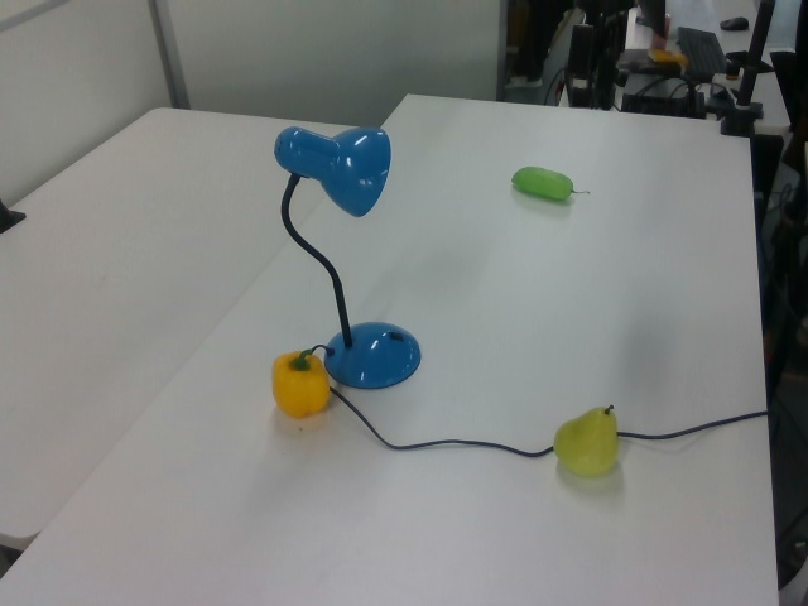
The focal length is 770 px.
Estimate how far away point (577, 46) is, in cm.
94.7
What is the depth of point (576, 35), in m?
0.941
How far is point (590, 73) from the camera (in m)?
0.967
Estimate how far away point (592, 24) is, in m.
0.956
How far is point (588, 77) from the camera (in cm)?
97.0
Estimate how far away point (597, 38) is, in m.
0.962
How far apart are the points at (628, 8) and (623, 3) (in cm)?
1.2
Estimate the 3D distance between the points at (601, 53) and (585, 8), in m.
0.059
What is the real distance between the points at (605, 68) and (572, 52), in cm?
12.4
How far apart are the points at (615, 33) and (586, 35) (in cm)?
7.9
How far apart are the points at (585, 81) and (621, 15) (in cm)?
12.8
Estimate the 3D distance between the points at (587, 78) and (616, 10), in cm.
8.5
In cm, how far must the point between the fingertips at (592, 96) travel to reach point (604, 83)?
4.4
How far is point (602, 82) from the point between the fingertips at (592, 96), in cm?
4.4
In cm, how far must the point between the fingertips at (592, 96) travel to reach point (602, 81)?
4.4
